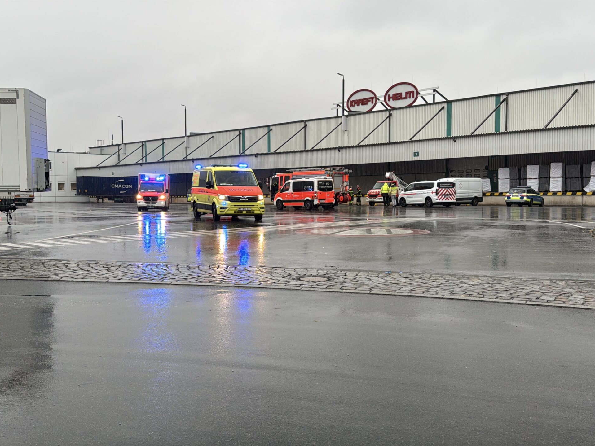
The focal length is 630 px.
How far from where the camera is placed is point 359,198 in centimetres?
4891

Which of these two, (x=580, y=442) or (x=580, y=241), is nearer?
(x=580, y=442)

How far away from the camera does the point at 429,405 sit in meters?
4.43

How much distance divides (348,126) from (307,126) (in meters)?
4.64

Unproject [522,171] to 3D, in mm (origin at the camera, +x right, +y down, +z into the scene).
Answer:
(17051, -3942, 48710)

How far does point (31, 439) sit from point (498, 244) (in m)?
13.8

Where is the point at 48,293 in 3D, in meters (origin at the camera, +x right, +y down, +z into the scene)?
(-3.53, 1.00, 8.85)

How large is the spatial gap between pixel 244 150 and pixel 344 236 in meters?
49.7

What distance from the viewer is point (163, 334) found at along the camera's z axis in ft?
21.1

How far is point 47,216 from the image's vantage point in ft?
108

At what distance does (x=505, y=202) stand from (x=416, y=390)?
4377cm

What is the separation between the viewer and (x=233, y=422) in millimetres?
4086

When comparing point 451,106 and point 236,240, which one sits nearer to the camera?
point 236,240

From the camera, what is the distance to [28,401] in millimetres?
4425

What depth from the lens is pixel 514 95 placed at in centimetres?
4831

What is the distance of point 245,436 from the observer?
3.87 m

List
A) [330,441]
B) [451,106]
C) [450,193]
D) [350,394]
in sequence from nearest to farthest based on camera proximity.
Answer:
[330,441]
[350,394]
[450,193]
[451,106]

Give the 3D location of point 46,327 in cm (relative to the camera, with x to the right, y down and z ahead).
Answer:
(-271, 113, 675)

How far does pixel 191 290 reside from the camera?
9.16m

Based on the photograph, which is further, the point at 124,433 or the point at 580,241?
the point at 580,241

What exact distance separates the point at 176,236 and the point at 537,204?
32148mm

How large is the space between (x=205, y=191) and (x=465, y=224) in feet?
36.3

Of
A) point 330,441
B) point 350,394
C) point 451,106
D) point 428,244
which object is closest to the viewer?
point 330,441
